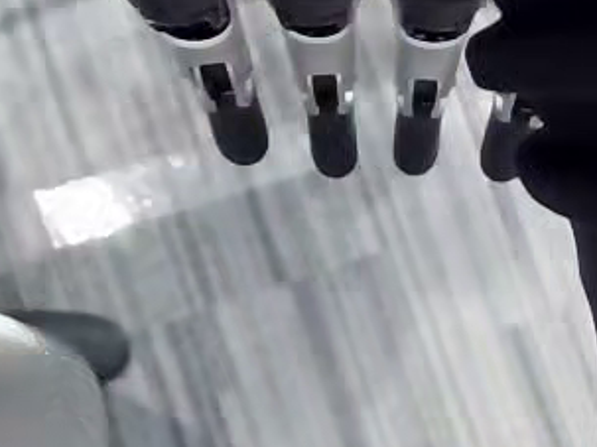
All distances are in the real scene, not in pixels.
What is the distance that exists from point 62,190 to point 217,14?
0.562m

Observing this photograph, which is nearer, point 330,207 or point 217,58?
point 217,58

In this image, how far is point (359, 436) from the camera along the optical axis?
24.84 inches

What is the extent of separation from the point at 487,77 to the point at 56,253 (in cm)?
61.7

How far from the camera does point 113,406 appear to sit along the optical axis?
60.3 centimetres

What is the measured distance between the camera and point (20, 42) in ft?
2.201

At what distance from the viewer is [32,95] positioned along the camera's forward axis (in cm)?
66.0

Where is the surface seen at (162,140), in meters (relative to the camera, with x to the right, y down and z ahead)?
(-0.140, -0.086, 0.668)

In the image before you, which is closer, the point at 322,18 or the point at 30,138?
the point at 322,18

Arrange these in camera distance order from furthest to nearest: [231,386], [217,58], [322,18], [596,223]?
[231,386], [217,58], [322,18], [596,223]

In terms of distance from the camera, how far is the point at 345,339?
0.650 m

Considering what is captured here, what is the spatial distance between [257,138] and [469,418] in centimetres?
57.6

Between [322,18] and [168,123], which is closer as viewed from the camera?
[322,18]

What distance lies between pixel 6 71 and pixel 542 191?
2.253ft

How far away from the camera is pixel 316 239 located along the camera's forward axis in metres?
0.668

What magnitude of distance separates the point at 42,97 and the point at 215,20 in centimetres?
59.1

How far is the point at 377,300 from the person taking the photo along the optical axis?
0.665 meters

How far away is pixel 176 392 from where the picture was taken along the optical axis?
61.3cm

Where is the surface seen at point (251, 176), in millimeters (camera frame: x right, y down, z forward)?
(-48, -51, 673)

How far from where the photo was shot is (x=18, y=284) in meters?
0.616

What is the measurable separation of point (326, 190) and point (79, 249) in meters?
0.263

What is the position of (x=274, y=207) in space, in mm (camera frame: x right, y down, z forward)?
(-23, -16, 670)

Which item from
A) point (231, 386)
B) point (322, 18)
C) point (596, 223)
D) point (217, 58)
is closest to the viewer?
point (596, 223)
